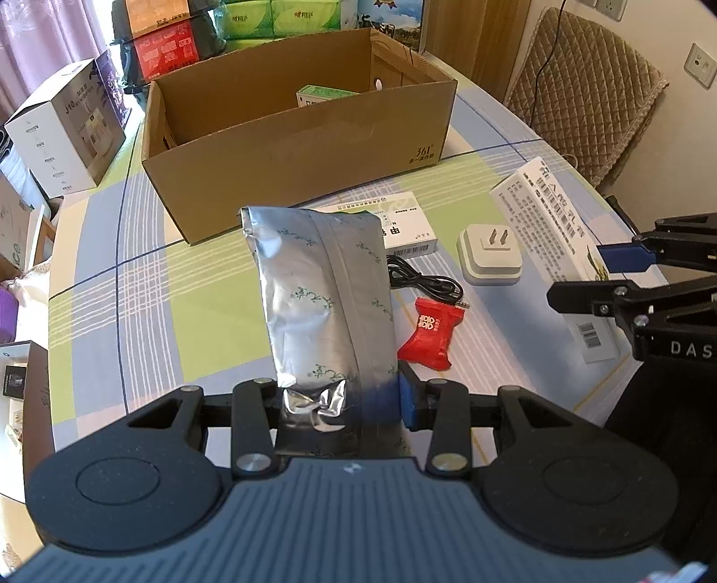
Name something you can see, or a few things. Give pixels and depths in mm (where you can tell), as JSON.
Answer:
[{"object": "worktop", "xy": [148, 314], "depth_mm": 306}, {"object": "black cable", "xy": [416, 280]}, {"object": "silver foil pouch", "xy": [323, 292], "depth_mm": 122}, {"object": "flat white medicine box", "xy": [398, 226], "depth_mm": 334}, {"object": "red sweet wrapper", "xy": [429, 334], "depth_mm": 274}]

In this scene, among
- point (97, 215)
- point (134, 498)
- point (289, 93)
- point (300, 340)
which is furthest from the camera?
point (289, 93)

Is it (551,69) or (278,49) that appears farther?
(551,69)

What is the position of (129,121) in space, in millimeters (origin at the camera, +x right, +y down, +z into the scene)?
(-448, -329, 501)

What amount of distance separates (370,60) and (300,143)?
0.277 m

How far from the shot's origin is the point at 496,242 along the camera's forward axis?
317mm

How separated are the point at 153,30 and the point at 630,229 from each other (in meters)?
0.814

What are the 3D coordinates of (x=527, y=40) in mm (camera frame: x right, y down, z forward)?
(564, -788, 747)

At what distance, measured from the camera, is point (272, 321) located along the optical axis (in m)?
0.112

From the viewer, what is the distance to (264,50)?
37.2 cm

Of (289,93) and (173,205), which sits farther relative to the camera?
(289,93)

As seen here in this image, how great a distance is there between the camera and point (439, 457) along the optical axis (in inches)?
2.43

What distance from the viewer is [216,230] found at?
13.72 inches

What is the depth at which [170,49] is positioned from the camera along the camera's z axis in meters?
0.389

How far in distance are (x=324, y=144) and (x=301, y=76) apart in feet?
0.705

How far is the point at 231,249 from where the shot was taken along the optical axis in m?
0.349

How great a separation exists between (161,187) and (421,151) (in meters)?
0.300

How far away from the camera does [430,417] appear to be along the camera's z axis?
98 millimetres
